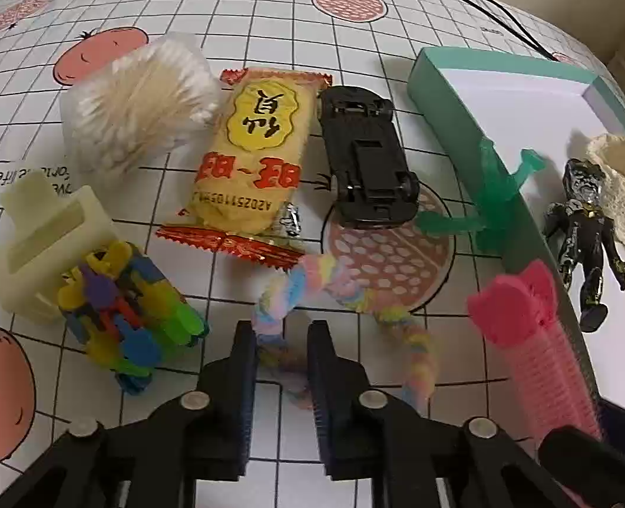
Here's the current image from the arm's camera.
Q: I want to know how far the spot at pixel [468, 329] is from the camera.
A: It's about 14.6 cm away.
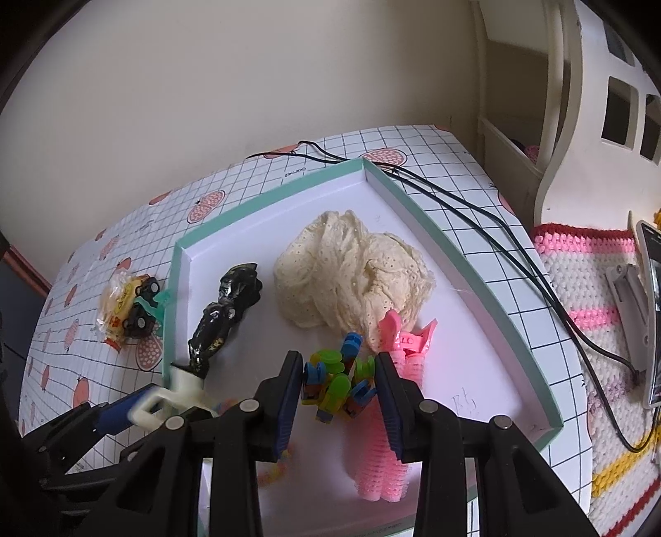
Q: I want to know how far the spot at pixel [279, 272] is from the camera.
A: It's about 19.1 cm away.
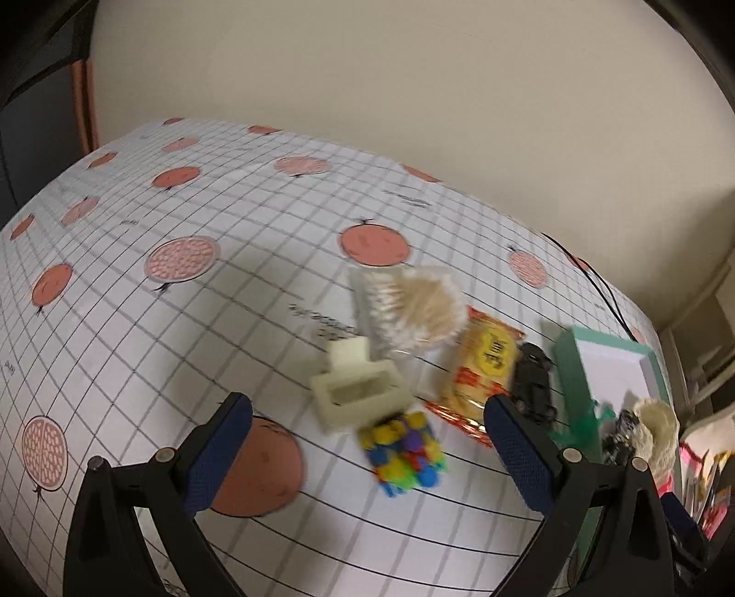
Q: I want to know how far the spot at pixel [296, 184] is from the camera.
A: It's about 30.6 cm away.
